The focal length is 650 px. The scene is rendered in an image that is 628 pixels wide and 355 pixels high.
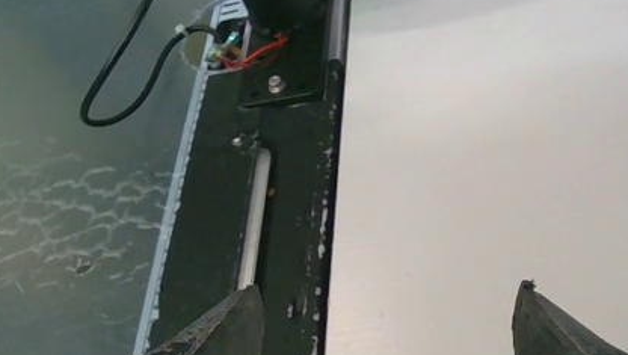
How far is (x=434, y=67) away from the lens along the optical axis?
0.499 meters

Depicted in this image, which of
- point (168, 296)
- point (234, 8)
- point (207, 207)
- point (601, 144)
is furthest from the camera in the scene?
point (234, 8)

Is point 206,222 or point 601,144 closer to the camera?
point 601,144

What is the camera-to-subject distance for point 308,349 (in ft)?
1.299

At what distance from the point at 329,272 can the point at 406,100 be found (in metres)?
0.147

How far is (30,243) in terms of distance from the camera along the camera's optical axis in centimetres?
53.2

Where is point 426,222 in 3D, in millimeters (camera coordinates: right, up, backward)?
(74, -30, -421)

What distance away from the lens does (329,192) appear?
465 mm

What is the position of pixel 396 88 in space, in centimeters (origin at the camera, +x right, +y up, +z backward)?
(6.4, 6.7, -50.0)

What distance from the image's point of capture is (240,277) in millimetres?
444

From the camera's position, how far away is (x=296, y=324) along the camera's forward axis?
16.15 inches

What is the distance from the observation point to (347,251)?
43.0 centimetres

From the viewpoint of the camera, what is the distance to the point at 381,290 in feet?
1.324

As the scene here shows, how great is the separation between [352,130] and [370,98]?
3.1 cm

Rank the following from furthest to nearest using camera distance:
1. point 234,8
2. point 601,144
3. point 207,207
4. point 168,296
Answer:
point 234,8 → point 207,207 → point 168,296 → point 601,144

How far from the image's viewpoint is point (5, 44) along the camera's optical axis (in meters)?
0.716

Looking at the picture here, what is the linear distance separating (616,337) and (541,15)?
26.3 cm

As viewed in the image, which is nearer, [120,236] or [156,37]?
[120,236]

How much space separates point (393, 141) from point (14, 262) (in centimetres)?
30.6

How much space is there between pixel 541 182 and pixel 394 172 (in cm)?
10.1

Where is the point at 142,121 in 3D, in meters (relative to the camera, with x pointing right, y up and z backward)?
(-0.141, 0.045, -0.571)

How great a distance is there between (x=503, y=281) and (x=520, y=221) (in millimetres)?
43

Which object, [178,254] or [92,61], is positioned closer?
[178,254]
